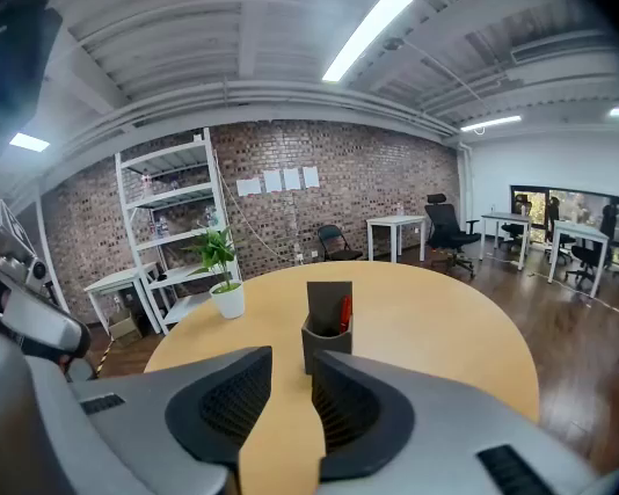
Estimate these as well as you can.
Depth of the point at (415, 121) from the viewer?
8.7 ft

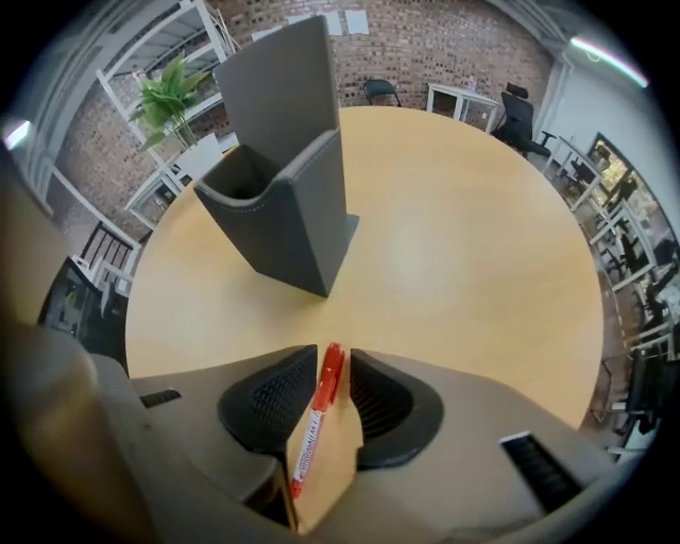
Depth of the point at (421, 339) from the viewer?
0.3 ft

